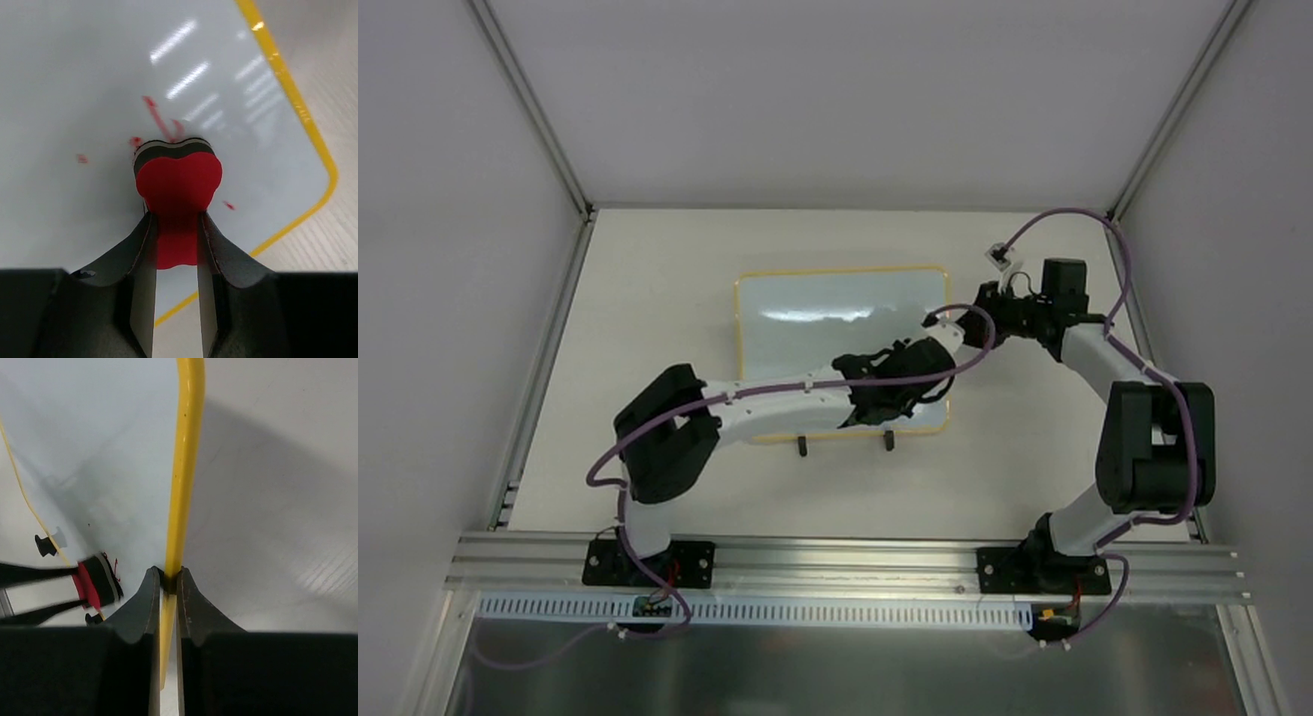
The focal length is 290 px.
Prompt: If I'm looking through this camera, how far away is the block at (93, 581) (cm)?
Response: The distance from the camera to the block at (93, 581) is 19.7 centimeters.

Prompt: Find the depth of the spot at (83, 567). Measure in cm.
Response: The camera sees the spot at (83, 567) at a depth of 20.3 centimeters.

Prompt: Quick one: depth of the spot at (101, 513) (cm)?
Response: The z-distance from the camera to the spot at (101, 513) is 20.0 centimeters.

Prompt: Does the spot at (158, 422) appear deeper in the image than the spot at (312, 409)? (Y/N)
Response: N

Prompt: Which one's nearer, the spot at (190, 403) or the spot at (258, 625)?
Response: Between the spot at (190, 403) and the spot at (258, 625), the one more in the foreground is the spot at (190, 403).

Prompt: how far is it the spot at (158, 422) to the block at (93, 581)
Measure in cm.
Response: The actual distance between the spot at (158, 422) and the block at (93, 581) is close to 12.0 centimeters.

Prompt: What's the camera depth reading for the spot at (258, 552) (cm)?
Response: The distance between the camera and the spot at (258, 552) comes out to 24.6 centimeters.

